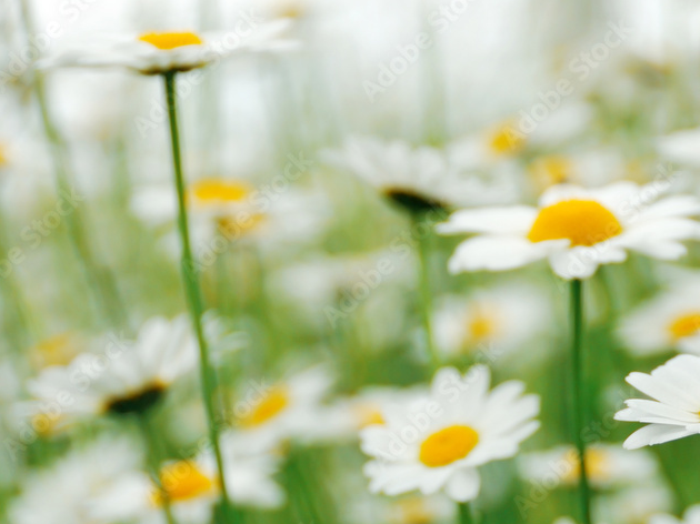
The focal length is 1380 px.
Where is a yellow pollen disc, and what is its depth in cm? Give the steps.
Position in the image: (575, 223)
Opposite edges: (530, 228), (618, 221)
Size in pixels = √((618 - 530)² + (228 - 221)²) = 88 px
Physical size ≈ 1.6 cm
Distance from the camera = focal length × physical size / size in pixels = 1380 × 1.6 / 88 = 25.1 cm
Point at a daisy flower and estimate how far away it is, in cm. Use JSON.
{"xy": [576, 229], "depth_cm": 24.7}
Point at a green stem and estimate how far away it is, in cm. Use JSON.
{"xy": [582, 422], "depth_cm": 23.3}
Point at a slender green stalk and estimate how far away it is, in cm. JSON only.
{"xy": [62, 178], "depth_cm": 33.8}
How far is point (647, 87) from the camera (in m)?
0.465
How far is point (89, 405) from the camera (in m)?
0.273
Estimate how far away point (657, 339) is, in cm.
34.1
